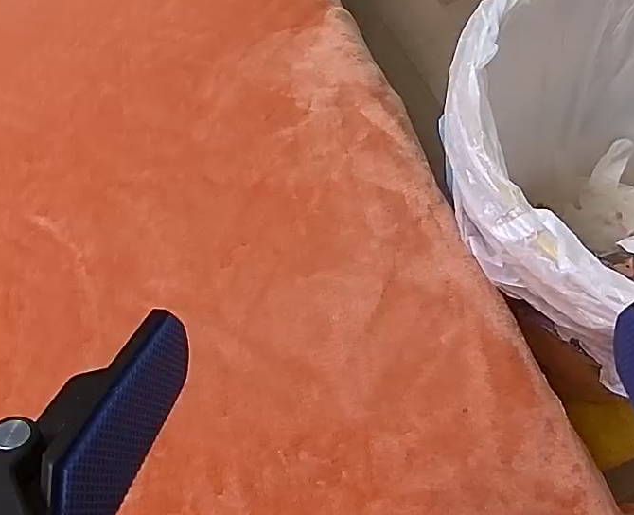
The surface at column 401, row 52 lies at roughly 991 millimetres from the camera.
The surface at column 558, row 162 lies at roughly 431 millimetres from the camera.
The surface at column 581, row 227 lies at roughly 414 millimetres from the camera.
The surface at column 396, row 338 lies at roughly 261 millimetres from the camera.
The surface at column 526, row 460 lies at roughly 225 millimetres from the camera.
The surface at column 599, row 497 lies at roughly 217 millimetres from the camera.
